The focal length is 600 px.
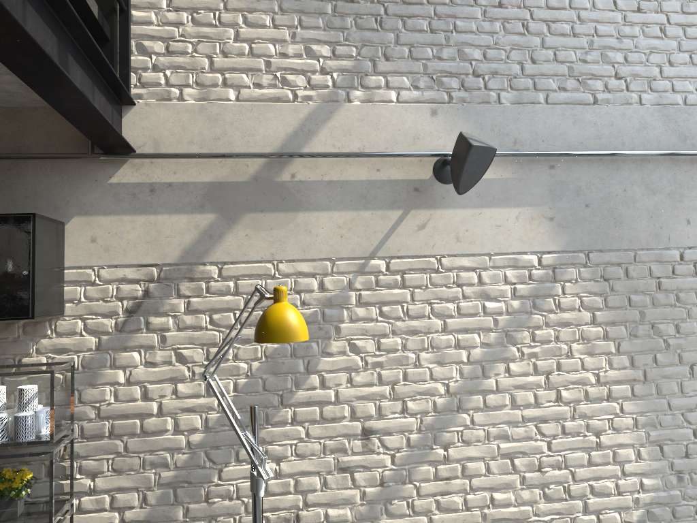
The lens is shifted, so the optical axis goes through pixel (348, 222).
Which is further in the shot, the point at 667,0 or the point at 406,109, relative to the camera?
the point at 667,0

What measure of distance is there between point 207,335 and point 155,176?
0.79 meters

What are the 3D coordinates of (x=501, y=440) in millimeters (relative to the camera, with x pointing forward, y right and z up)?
(2997, 760, -1087)

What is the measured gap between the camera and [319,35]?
3057 millimetres

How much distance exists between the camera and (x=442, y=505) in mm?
2911

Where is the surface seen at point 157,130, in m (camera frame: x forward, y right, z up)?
(2.89, -0.91, 0.44)

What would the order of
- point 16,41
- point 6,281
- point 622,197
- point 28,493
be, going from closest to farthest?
1. point 16,41
2. point 6,281
3. point 28,493
4. point 622,197

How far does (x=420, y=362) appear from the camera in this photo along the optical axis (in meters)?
2.97

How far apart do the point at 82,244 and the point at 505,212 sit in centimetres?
207

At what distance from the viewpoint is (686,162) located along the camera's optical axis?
3306mm

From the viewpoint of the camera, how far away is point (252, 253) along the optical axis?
2.90 meters

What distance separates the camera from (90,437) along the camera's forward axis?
8.90ft

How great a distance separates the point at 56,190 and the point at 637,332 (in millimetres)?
2982

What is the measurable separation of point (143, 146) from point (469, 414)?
2051 millimetres

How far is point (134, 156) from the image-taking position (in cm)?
280

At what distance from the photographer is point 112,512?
2.69 m

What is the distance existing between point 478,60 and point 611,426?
6.61ft

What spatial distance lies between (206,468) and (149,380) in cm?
48

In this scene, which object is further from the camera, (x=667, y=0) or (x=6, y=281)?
(x=667, y=0)

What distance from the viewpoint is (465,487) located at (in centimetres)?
294

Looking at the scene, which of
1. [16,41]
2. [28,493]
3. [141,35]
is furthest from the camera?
[141,35]

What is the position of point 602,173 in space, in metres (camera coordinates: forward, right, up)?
(3.22, 1.36, 0.26)

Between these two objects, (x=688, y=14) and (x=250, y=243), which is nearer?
(x=250, y=243)
